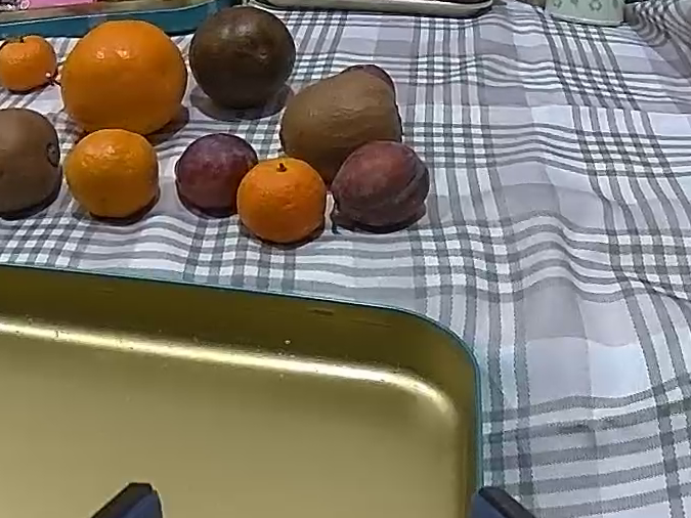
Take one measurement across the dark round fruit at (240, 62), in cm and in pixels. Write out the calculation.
Actual span ≈ 6.1 cm
Edges: (188, 62), (294, 62)
Span in pixels = 294 - 188 = 106 px
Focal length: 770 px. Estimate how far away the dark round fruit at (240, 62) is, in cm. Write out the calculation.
Distance = focal length · actual span / span in pixels = 770 · 6.1 / 106 = 44.3 cm
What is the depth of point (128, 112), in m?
0.401
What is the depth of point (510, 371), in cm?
29.7
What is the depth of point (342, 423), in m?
0.298
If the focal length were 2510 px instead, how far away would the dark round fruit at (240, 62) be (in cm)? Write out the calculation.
Distance = focal length · actual span / span in pixels = 2510 · 6.1 / 106 = 144.4 cm
